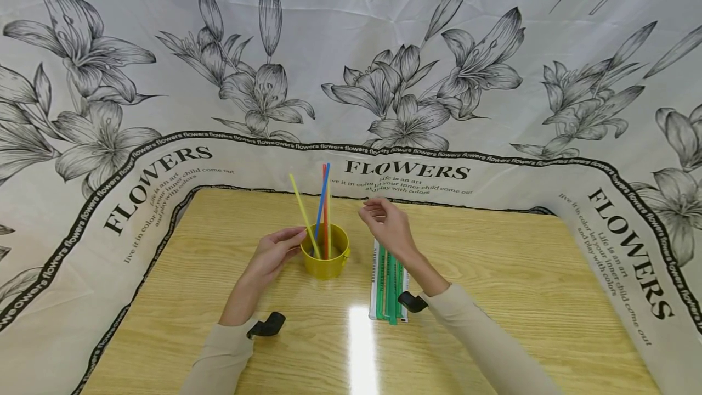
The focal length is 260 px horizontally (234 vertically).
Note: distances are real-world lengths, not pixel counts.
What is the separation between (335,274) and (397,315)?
6.08 inches

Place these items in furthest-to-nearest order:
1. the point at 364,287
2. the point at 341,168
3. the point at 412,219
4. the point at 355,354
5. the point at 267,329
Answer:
the point at 412,219
the point at 341,168
the point at 364,287
the point at 355,354
the point at 267,329

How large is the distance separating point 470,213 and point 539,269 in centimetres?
20.6

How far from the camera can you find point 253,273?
433mm

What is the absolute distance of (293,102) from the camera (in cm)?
48.5

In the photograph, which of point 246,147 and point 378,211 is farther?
point 246,147

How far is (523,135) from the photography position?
1.703 ft

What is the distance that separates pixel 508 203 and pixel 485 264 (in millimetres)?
220

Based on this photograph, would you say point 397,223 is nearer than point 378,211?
Yes

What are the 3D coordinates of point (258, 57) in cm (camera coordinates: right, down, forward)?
(-13.0, -24.7, 41.9)

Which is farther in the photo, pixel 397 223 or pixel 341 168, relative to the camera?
pixel 341 168

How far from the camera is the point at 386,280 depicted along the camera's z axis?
57.9 centimetres

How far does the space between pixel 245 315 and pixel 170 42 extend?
0.488 metres

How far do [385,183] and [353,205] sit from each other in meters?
0.109

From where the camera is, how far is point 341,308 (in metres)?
0.539

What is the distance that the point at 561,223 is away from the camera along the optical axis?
707 mm

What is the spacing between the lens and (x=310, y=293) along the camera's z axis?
56.1 centimetres

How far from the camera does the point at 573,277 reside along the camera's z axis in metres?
0.609

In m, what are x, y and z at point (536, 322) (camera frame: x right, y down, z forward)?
(0.396, 0.280, 0.534)

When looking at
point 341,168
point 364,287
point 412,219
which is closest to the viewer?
point 364,287

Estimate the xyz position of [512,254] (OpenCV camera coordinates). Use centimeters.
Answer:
(41.7, 15.4, 64.0)

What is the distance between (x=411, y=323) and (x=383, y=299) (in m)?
0.071

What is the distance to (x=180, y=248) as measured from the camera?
612 mm
